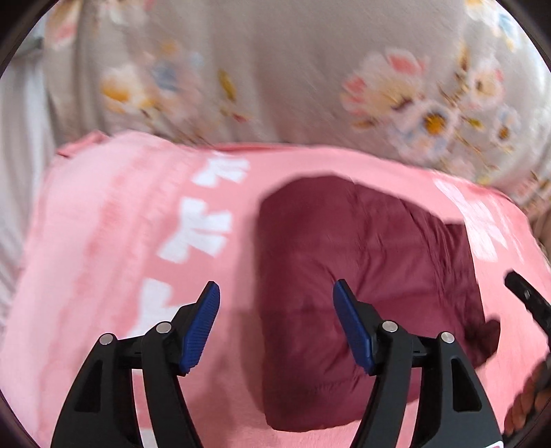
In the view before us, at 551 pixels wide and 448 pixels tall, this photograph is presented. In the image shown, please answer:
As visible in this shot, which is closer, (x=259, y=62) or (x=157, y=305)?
(x=157, y=305)

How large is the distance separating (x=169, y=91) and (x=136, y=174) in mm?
192

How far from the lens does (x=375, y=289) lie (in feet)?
0.571

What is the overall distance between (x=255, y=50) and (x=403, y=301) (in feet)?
1.371

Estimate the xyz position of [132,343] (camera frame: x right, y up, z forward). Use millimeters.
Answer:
(-58, -45, 63)

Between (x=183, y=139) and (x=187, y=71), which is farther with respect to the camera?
(x=183, y=139)

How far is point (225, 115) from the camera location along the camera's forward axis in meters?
0.392

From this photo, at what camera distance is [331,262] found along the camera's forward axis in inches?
7.53

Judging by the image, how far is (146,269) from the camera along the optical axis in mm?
244

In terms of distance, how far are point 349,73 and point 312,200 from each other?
0.270m

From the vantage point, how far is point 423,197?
38.0cm

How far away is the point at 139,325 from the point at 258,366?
5.56 inches

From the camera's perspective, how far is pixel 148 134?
1.341 ft

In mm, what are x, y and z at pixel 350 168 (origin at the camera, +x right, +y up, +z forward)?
(152, 130, 411)

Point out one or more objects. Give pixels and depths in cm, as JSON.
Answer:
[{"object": "dark red quilted garment", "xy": [362, 293], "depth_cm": 17.6}, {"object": "grey floral bedcover", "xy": [310, 69], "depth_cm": 29.5}, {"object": "pink blanket", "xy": [103, 241], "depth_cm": 24.7}]

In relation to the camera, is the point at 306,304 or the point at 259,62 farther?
the point at 259,62

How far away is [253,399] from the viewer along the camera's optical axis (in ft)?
0.510

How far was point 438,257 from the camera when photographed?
202mm
